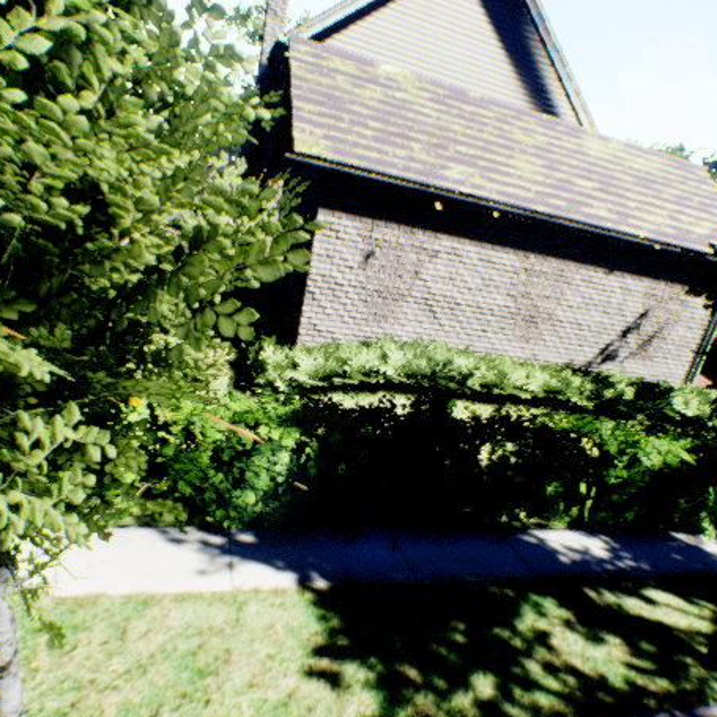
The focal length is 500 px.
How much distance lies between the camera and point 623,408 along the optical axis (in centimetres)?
1136

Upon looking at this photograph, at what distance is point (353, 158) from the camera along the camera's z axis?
904 cm

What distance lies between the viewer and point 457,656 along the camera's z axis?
4950 mm

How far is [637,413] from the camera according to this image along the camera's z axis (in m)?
11.4

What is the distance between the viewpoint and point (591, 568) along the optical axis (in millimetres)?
7037

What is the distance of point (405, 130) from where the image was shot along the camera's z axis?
1015cm

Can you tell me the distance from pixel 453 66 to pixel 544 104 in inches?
138

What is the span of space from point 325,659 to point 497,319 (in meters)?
7.97

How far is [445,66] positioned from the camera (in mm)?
16417

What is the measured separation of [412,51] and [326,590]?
15917 millimetres

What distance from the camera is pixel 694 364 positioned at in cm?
1278

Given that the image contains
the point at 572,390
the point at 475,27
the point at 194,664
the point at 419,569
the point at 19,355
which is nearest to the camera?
the point at 19,355

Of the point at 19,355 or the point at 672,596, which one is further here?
the point at 672,596

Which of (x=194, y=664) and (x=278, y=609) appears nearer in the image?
(x=194, y=664)

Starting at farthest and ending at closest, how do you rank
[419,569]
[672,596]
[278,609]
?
[672,596]
[419,569]
[278,609]

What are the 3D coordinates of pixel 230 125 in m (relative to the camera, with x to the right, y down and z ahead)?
(-0.51, -0.93, 2.11)

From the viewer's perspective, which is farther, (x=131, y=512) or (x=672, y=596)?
(x=672, y=596)

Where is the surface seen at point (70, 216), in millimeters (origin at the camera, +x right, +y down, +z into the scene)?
(-1159, -561, 2078)

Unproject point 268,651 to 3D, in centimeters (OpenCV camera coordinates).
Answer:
(-85, 279, 456)

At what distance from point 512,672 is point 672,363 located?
10.3m

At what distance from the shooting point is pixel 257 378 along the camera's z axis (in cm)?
910

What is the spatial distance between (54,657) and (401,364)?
6865mm

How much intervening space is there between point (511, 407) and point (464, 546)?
4.37 m
